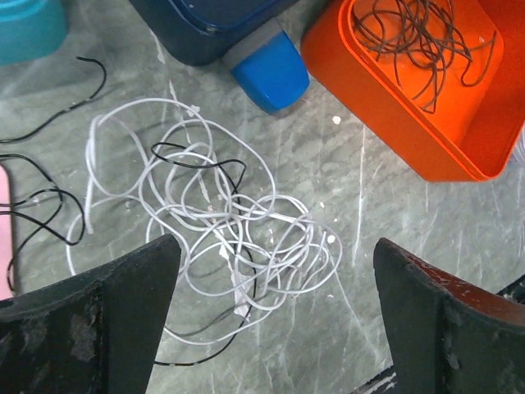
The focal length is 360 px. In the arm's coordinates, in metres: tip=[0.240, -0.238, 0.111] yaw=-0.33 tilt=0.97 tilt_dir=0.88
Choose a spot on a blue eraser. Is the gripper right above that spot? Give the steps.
Blue eraser: pixel (262, 61)
Going straight down, the gripper lands at: (212, 224)
Error right in the picture ≈ 0.026 m
Error up in the picture ≈ 0.107 m
Picture right, in the arm's axes = (cos(yaw), sin(yaw)) = (cos(-0.33), sin(-0.33)) = (0.946, -0.324)
Picture up, in the arm's axes = (-sin(yaw), cos(yaw)) = (0.324, 0.946)
Move = error right × picture right + error up × picture up = 0.026 × (0.946, -0.324) + 0.107 × (0.324, 0.946) = (0.059, 0.093) m
Target = tip + move = (0.240, -0.238) + (0.059, 0.093) = (0.299, -0.145) m
Distance to move = √(0.059² + 0.093²) = 0.110 m
Lined up (within 0.02 m)? 0.110 ≥ 0.02, so no
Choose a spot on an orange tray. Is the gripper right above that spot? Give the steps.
Orange tray: pixel (436, 141)
Going straight down, the gripper lands at: (212, 224)
Error right in the picture ≈ 0.154 m
Error up in the picture ≈ 0.061 m
Picture right, in the arm's axes = (cos(yaw), sin(yaw)) = (cos(-0.33), sin(-0.33)) = (0.946, -0.324)
Picture up, in the arm's axes = (-sin(yaw), cos(yaw)) = (0.324, 0.946)
Move = error right × picture right + error up × picture up = 0.154 × (0.946, -0.324) + 0.061 × (0.324, 0.946) = (0.165, 0.008) m
Target = tip + move = (0.240, -0.238) + (0.165, 0.008) = (0.405, -0.230) m
Distance to move = √(0.165² + 0.008²) = 0.165 m
Lined up (within 0.02 m)? 0.165 ≥ 0.02, so no
